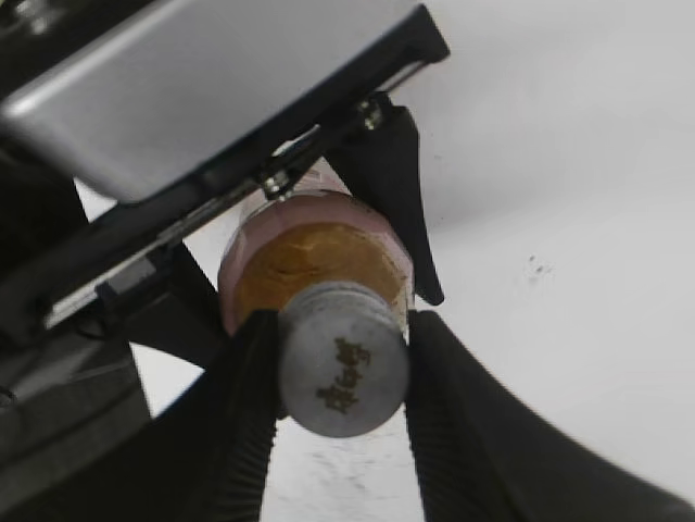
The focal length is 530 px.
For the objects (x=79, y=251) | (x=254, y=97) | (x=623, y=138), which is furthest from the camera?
(x=623, y=138)

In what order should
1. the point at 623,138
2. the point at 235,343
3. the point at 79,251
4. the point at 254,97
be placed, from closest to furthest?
the point at 254,97 < the point at 235,343 < the point at 79,251 < the point at 623,138

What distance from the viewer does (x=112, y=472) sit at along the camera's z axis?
0.07 m

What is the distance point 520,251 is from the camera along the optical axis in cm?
34.0

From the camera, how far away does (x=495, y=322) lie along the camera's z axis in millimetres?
347

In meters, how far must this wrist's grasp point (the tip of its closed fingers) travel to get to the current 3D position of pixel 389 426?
0.25

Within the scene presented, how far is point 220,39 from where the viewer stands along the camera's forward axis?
7.2cm

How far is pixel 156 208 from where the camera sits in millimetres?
132

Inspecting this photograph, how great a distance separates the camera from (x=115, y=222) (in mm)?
134

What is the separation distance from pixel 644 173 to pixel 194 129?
0.34 meters

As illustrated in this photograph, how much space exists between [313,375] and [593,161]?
0.29 m

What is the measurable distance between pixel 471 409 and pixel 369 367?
0.03 meters

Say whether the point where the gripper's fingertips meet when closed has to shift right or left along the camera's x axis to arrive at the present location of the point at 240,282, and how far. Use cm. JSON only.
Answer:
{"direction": "left", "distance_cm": 2.8}

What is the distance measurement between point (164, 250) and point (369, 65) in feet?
0.26

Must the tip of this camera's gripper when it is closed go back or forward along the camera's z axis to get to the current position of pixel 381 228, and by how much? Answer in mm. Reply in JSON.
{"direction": "forward", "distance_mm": 32}

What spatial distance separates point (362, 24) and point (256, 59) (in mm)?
17

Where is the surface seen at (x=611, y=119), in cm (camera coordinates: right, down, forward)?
(16.0, -7.5, 32.9)

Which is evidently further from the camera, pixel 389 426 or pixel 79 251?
pixel 389 426

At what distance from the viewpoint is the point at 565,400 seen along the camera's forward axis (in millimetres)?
365

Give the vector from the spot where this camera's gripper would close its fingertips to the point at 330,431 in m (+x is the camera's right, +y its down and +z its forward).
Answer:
(-0.003, 0.012, -0.015)

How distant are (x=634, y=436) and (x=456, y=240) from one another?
0.20 m

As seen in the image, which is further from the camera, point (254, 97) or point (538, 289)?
point (538, 289)

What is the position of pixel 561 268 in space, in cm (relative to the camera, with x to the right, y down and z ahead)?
(13.7, 1.7, 34.5)

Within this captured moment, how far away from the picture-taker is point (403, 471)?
0.36m

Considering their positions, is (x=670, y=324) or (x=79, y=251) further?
(x=670, y=324)

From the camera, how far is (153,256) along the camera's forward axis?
15.2cm

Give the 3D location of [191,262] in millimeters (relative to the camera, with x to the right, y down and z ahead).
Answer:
(-50, 7, 168)
